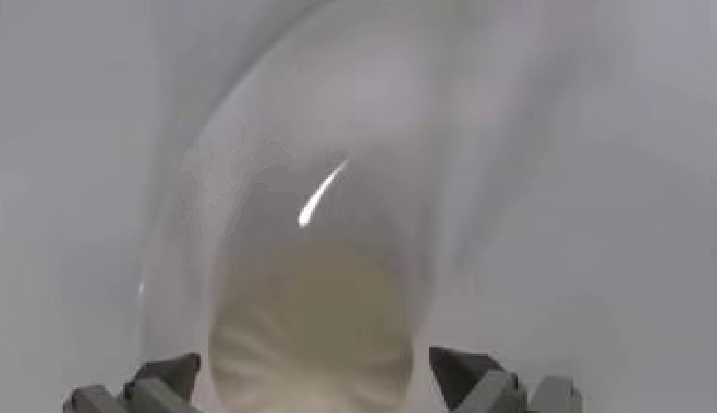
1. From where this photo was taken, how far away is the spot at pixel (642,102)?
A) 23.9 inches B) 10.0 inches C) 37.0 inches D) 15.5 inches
B
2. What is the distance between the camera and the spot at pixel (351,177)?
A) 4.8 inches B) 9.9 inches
B
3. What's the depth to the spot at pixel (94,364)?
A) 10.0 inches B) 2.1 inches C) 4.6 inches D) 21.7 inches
A
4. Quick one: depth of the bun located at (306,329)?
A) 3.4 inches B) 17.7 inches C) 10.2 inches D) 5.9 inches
C
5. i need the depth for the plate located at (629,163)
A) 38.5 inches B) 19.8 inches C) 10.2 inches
C
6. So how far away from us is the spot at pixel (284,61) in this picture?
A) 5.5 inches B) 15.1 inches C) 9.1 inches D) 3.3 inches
C
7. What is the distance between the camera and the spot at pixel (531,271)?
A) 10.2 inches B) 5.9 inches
A
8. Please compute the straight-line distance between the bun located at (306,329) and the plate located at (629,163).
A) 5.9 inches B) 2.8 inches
A
